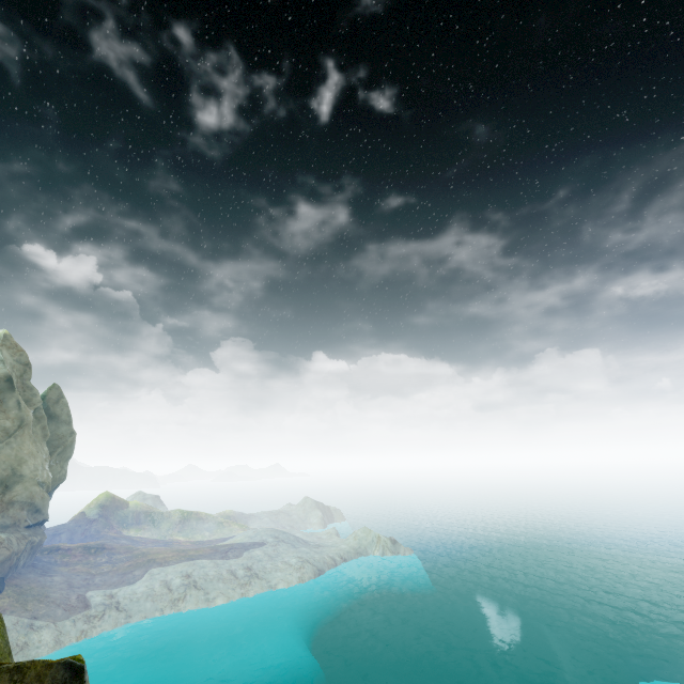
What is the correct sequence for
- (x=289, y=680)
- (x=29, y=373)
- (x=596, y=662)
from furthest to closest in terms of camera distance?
1. (x=29, y=373)
2. (x=596, y=662)
3. (x=289, y=680)

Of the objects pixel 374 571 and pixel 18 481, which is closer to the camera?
pixel 18 481

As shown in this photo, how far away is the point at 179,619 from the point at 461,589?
2208 inches

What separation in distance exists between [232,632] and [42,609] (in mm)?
17770

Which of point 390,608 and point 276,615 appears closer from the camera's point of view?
point 276,615

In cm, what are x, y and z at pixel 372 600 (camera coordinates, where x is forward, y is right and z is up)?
(5159, 460, -3894)

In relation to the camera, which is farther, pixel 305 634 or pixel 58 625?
pixel 305 634

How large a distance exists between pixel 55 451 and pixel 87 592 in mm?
24943

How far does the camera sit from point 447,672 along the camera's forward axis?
4091cm

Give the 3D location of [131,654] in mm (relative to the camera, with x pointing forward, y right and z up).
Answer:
(31141, -19122, -28464)

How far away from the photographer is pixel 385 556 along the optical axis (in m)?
56.3

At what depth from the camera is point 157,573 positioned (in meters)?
40.8

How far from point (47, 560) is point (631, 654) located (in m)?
74.5

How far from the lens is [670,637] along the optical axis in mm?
47375

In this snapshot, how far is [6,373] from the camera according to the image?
44.1m

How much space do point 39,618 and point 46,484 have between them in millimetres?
17722

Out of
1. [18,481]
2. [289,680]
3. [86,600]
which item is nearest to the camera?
[289,680]

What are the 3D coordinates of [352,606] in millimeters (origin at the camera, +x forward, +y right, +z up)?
(48375, 1436, -37415)

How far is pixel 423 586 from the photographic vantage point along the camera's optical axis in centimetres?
5269

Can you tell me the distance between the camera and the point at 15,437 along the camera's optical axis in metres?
41.9

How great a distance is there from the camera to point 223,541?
191ft

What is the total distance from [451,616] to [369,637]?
1242 centimetres

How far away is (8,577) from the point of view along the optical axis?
3400 centimetres
